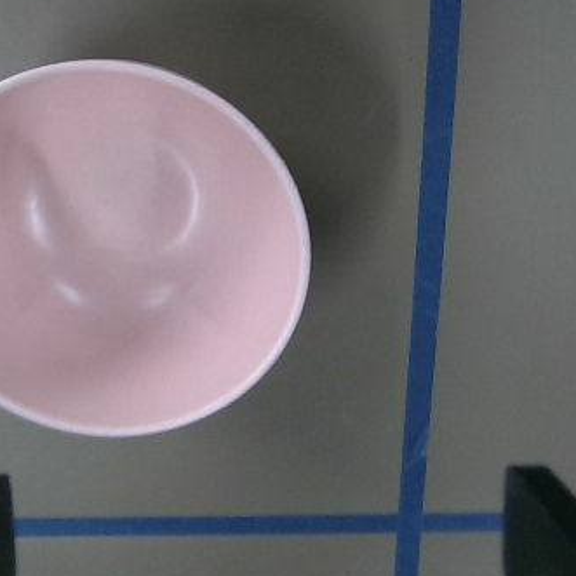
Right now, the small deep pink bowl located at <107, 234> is 144 mm from the gripper tips.
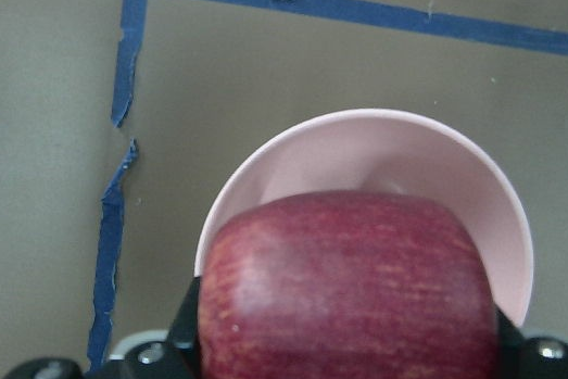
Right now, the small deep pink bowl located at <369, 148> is 79 mm from the gripper tips.
